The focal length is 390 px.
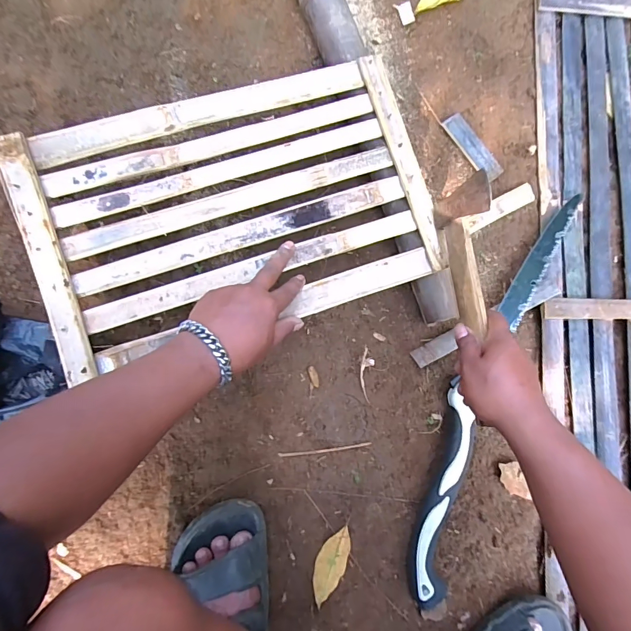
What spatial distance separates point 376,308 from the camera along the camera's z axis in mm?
560

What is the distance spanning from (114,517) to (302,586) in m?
0.26

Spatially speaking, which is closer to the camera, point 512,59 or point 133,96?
point 133,96

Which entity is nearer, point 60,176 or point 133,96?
point 60,176

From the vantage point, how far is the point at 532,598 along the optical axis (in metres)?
0.53

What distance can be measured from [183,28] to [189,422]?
1.808ft

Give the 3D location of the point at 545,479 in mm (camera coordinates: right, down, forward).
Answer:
(194, 138, 327)

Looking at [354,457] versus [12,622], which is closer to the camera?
[12,622]

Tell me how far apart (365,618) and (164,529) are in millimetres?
294

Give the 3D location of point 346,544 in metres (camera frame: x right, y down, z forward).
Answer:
(0.043, 0.310, 0.525)

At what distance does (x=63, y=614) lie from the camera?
0.609 feet

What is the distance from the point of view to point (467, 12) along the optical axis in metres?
0.59

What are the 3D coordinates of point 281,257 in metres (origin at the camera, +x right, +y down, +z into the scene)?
(-0.039, -0.067, 0.449)

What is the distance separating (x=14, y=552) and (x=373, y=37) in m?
0.69

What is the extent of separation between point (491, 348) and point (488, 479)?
26.5cm

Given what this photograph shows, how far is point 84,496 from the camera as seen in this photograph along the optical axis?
10.42 inches

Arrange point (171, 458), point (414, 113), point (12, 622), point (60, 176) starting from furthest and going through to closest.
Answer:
point (414, 113), point (171, 458), point (60, 176), point (12, 622)

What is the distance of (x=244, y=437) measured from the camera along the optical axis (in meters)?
0.53

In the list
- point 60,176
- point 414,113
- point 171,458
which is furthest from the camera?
point 414,113

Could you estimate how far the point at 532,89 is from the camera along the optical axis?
1.925 ft

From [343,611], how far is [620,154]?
0.78 meters

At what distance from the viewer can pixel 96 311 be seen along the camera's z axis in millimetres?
432

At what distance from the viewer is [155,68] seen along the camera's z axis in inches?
21.38
